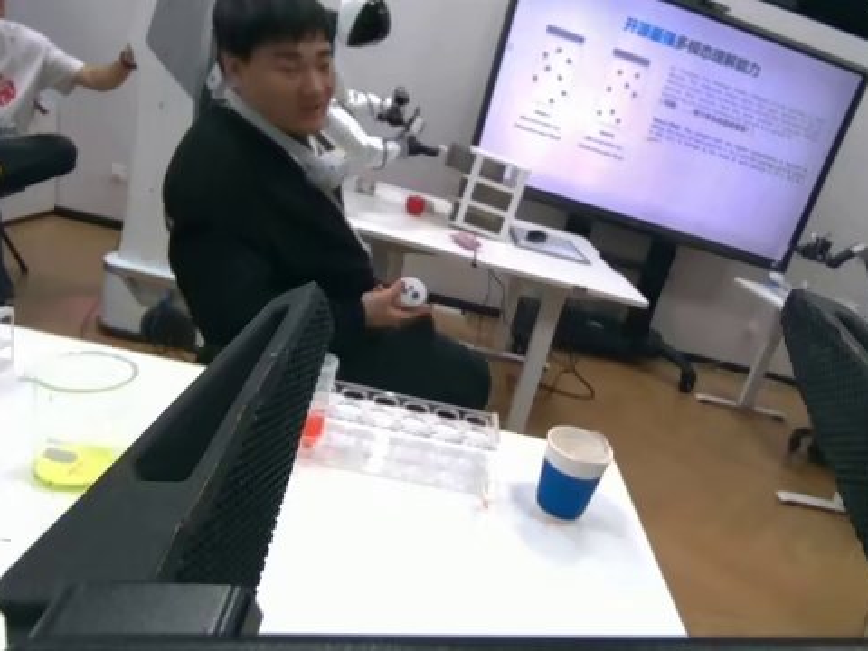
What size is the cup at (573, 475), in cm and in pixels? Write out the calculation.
Actual size ≈ 10.6 cm
Edges: (565, 520), (583, 429)
Size in pixels = √((583 - 565)² + (520 - 429)²) = 93 px
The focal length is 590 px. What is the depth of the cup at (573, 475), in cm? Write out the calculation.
Depth = focal length × actual size / size in pixels = 590 × 10.6 / 93 = 67.2 cm
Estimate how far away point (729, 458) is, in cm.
269.7
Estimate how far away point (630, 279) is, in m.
3.562
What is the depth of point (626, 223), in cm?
327.8
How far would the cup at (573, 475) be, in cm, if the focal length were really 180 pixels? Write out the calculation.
Depth = focal length × actual size / size in pixels = 180 × 10.6 / 93 = 20.5 cm
